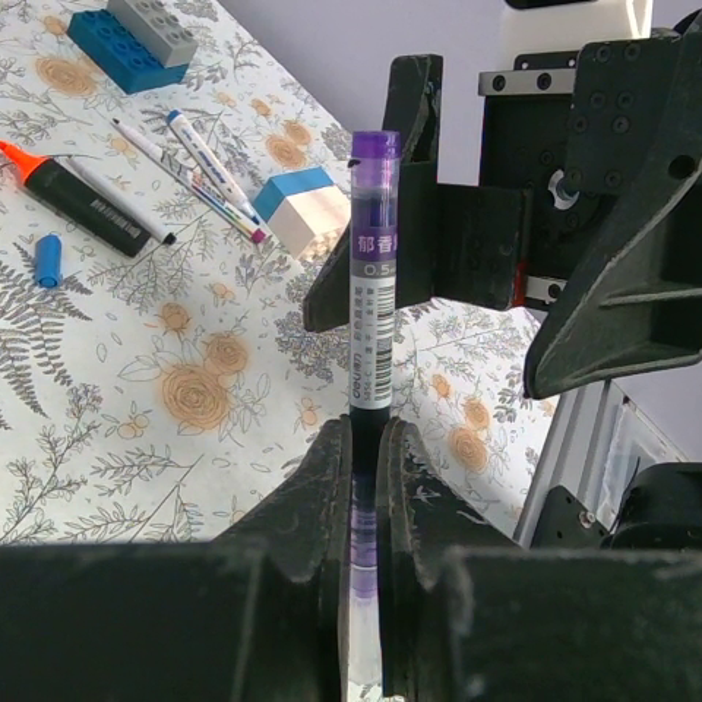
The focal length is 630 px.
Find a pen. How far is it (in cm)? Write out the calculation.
Pixel: (180, 125)
Endpoints: (169, 113), (257, 222)
Apparent size = √((257 - 169)² + (222 - 113)²) = 140 px
Actual size ≈ 11.0 cm
Distance = focal length × actual size / apparent size = 630 × 11.0 / 140 = 49.5 cm
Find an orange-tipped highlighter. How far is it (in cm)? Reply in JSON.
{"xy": [46, 179], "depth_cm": 37.2}
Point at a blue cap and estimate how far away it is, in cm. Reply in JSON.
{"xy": [50, 244], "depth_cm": 35.7}
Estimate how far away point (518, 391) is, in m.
0.581
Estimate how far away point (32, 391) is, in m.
0.316
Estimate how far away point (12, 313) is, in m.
0.332
